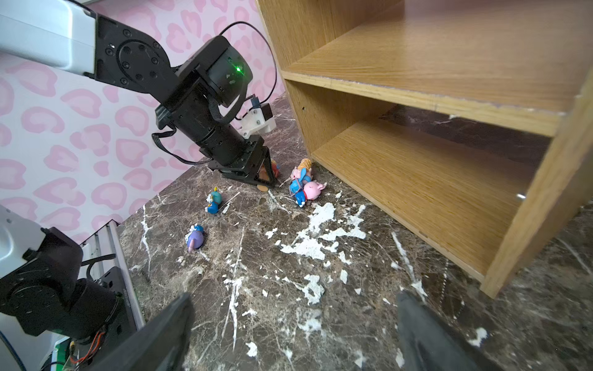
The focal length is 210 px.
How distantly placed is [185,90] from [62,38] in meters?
0.105

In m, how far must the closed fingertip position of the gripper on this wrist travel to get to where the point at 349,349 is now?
0.154

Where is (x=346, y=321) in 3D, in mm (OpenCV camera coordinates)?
(54, 133, 218)

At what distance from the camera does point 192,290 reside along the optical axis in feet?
1.027

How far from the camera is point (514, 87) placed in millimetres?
113

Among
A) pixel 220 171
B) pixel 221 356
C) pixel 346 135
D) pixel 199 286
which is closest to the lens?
pixel 221 356

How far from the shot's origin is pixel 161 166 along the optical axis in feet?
2.029

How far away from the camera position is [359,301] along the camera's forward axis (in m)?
0.227

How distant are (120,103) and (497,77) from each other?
2.296ft

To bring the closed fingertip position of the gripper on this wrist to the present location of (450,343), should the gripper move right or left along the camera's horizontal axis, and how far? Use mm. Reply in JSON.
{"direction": "right", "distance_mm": 49}

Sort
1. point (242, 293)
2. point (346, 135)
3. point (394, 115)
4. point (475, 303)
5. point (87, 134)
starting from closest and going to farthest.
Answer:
point (475, 303) → point (242, 293) → point (346, 135) → point (394, 115) → point (87, 134)

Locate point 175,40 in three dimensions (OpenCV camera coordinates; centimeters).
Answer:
(-32.5, -37.2, 56.5)

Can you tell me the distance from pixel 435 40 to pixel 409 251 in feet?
0.676

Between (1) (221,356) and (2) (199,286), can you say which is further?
(2) (199,286)

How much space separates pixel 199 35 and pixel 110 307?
646mm

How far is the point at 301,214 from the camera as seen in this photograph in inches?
13.49

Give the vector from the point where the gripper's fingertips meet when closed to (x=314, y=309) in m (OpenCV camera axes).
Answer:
(0.022, 0.080, 0.142)

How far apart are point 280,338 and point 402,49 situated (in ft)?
1.016

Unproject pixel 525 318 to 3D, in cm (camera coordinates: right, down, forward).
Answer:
(19.5, 10.4, 17.5)

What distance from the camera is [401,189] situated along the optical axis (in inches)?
11.09

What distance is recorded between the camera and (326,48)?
0.314 meters

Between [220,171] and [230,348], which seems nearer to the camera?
[230,348]

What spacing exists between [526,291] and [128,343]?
0.952 ft

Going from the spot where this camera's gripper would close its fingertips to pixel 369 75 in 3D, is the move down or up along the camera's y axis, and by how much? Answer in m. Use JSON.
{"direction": "up", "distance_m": 0.146}

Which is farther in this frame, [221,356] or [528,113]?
[221,356]

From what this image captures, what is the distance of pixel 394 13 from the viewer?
1.035ft

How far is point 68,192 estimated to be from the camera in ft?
1.624
